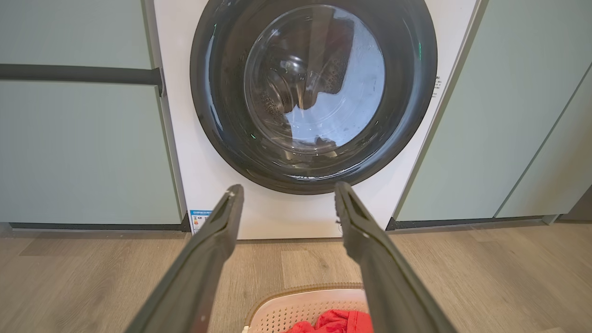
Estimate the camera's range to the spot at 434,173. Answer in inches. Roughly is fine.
About 27 inches.
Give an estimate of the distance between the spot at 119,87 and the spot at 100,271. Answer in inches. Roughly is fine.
About 20 inches.
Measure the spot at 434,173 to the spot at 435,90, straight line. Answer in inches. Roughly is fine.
About 10 inches.
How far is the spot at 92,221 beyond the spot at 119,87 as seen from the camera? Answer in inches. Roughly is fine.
About 7 inches.
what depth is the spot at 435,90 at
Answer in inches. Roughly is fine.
About 21 inches.
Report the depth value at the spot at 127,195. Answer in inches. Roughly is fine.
About 23 inches.
